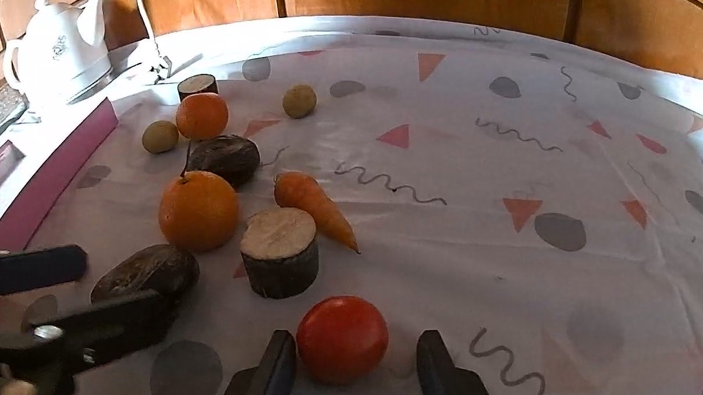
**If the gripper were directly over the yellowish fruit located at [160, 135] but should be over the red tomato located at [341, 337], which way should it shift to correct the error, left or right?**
Right.

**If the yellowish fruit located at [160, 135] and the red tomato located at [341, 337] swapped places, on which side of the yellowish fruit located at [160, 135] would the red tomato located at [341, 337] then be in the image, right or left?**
Left.

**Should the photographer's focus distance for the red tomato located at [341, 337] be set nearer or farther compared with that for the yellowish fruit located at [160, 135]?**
Nearer.

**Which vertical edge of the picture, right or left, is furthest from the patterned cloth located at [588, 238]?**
Left.

